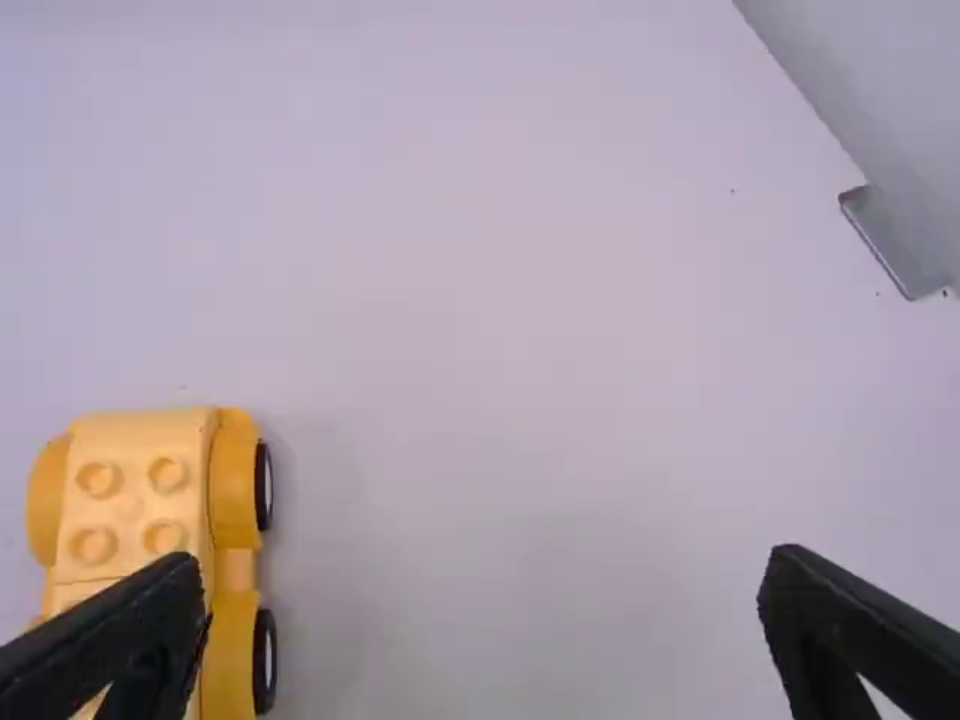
How far would the fingers have to move in a straight line to touch the yellow car, in centimeters? Number only.
10.2
